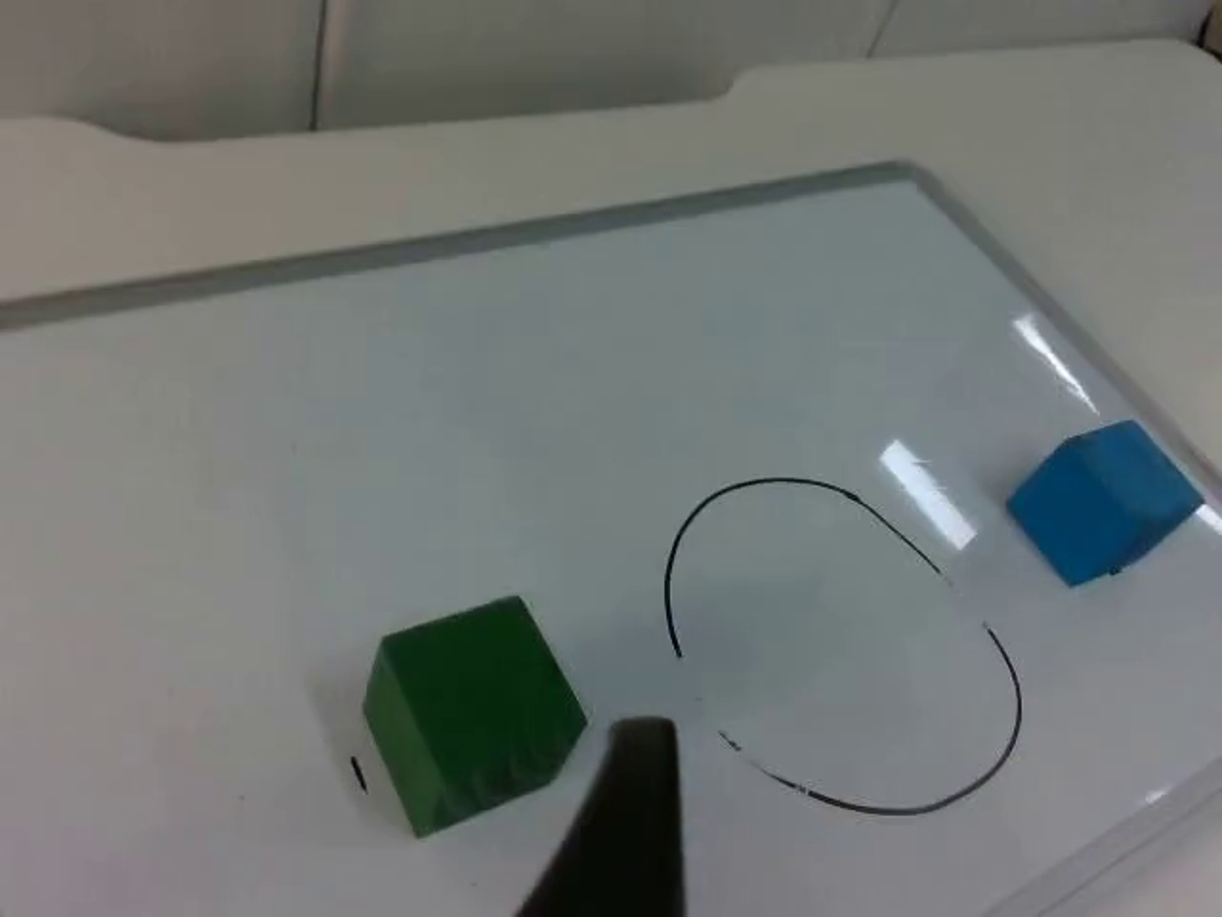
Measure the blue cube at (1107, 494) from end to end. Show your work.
Real size: about 6.8 cm
Edge pixels: (1040, 553), (1160, 449)
Size in pixels = sqrt((1160 - 1040)^2 + (553 - 449)^2) = 159 px
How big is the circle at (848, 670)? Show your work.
Real size: about 15.2 cm
Edge pixels: (692, 513), (970, 792)
Size in pixels = sqrt((970 - 692)^2 + (792 - 513)^2) = 394 px
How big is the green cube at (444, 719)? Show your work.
Real size: about 6.5 cm
Edge pixels: (379, 747), (561, 671)
Size in pixels = sqrt((561 - 379)^2 + (747 - 671)^2) = 197 px
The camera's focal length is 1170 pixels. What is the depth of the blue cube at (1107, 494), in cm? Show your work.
Distance from the camera = focal length * real size / size in pixels = 1170 * 6.8 / 159 = 50.0 cm
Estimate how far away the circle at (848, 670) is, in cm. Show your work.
Distance from the camera = focal length * real size / size in pixels = 1170 * 15.2 / 394 = 45.1 cm
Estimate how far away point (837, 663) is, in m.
0.463
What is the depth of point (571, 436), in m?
0.501
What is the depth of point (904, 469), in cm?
54.6
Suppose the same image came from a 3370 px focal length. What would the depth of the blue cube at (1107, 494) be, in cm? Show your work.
Distance from the camera = focal length * real size / size in pixels = 3370 * 6.8 / 159 = 144.1 cm
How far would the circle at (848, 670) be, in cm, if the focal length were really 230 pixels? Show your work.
Distance from the camera = focal length * real size / size in pixels = 230 * 15.2 / 394 = 8.9 cm
